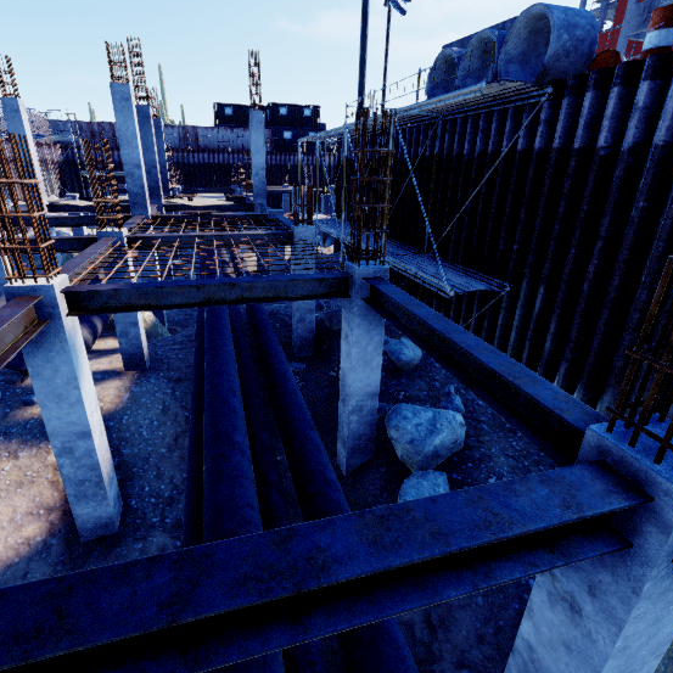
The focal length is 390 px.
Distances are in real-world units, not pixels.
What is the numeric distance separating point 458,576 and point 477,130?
10768 mm

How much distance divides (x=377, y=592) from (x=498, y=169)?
972cm

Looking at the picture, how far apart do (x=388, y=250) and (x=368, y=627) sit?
1083 centimetres

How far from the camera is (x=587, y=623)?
2754mm

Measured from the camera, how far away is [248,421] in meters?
7.17

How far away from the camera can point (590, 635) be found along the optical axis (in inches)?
108

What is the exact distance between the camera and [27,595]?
5.18 ft

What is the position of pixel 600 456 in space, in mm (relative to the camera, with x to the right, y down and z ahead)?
(1661, 758, 2536)

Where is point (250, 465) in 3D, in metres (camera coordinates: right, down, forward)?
(-1.22, 1.80, 5.42)

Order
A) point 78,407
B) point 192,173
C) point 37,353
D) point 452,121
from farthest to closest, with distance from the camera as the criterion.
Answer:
point 192,173, point 452,121, point 78,407, point 37,353

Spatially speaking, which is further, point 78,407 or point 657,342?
point 78,407

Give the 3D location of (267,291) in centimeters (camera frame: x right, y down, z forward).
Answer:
(-116, -75, 641)

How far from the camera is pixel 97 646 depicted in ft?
5.43

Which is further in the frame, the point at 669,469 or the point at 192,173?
the point at 192,173

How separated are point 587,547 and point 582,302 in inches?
253

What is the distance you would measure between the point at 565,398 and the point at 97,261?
8197 millimetres

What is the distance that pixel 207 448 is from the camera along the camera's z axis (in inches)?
222

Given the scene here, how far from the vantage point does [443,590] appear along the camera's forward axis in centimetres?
206

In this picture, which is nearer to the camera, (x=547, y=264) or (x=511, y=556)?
(x=511, y=556)

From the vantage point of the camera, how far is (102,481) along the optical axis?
258 inches

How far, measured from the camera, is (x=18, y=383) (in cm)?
961

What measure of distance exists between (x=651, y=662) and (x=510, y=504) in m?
2.05

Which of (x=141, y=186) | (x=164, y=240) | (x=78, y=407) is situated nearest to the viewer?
(x=78, y=407)
